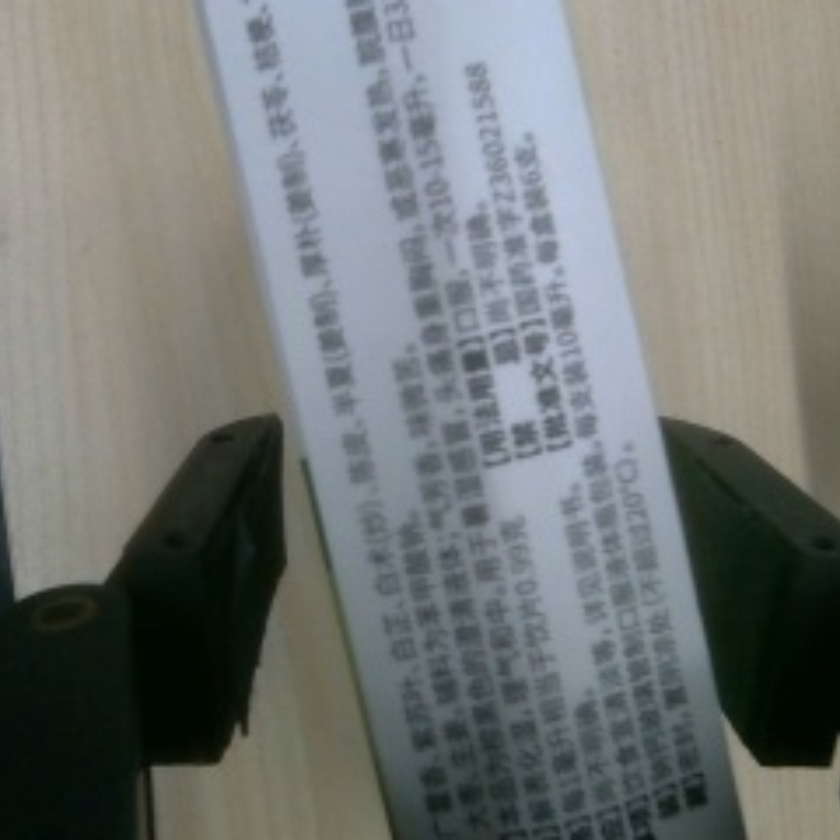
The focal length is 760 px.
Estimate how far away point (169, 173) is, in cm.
14.8
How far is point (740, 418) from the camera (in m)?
0.156
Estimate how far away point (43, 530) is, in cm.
14.8
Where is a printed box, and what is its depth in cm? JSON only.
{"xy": [474, 421], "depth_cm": 5.8}
